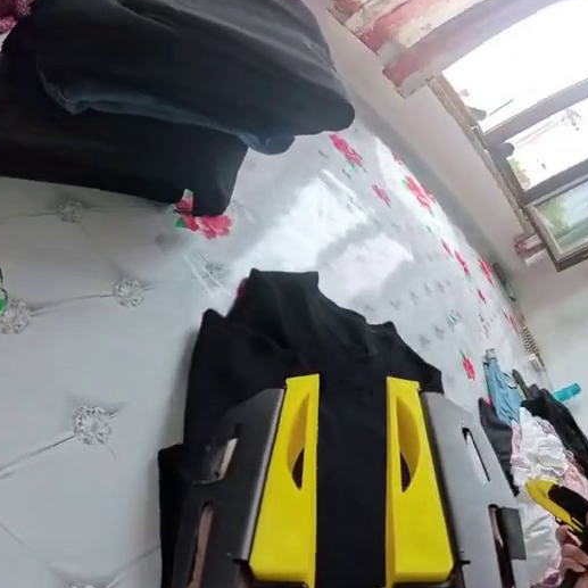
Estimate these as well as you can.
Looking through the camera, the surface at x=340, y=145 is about 45.3 in away.
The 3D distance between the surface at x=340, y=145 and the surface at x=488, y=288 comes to 51.1 in.
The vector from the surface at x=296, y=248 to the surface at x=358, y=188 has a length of 20.6 in.
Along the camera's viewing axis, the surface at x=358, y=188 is 40.2 in out.
